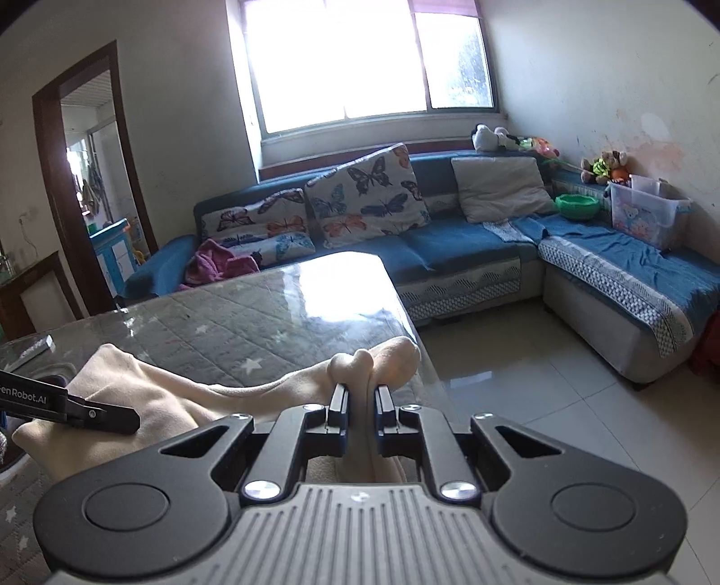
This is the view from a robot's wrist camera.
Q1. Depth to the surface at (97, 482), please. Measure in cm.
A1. Roughly 4.6 cm

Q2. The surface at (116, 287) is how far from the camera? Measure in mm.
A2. Roughly 2600 mm

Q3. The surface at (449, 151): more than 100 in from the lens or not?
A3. No

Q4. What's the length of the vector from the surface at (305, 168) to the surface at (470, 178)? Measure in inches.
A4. Roughly 41.7 in

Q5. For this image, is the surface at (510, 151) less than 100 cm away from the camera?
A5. No

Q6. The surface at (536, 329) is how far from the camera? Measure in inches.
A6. Roughly 52.5 in

